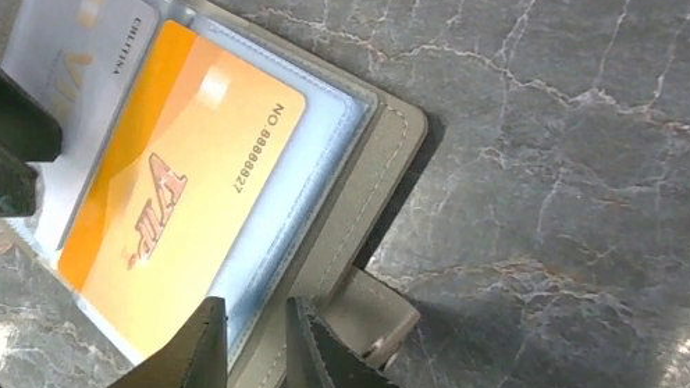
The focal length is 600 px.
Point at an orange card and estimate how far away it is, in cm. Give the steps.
Location: (213, 113)
Edge pixels: (101, 314), (239, 58)
Span in pixels = sqrt((239 - 101)^2 + (314 - 58)^2) = 291 px
Physical span: about 8.4 cm
Depth = focal length * physical span / span in pixels = 600 * 8.4 / 291 = 17.3 cm
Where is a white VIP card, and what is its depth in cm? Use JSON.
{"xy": [85, 21], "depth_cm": 18.7}
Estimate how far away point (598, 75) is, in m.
0.126
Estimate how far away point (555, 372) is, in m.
0.131
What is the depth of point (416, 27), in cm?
14.6
